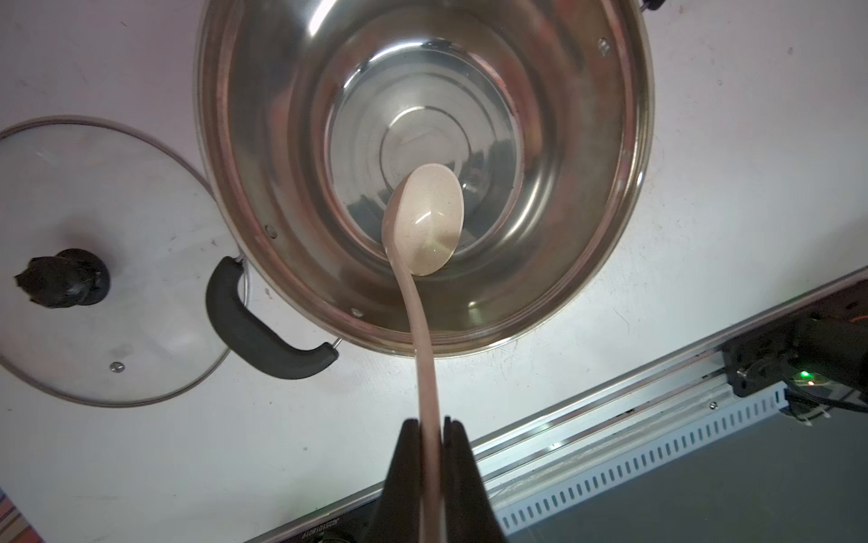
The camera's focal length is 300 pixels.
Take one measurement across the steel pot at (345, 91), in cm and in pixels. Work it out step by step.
True span ~ 26.3 cm
Edge pixels: (209, 177), (642, 177)
Apparent span = 642 - 209 = 433 px
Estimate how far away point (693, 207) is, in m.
0.324
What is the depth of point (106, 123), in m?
0.256
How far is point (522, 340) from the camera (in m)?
0.335
